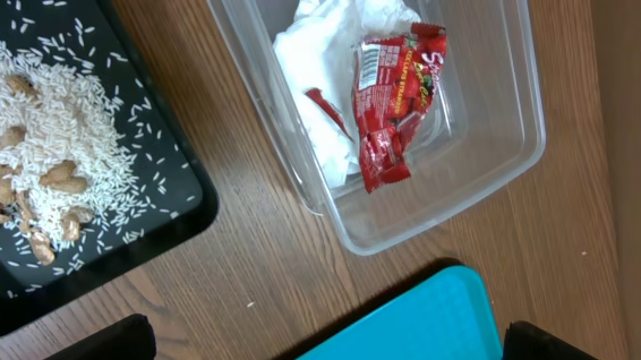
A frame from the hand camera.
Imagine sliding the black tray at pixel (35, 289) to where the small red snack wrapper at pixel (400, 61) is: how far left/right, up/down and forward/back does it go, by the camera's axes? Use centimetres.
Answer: Right by 27.3 cm, up by 16.8 cm, back by 0.7 cm.
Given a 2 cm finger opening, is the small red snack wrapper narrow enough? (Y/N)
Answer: N.
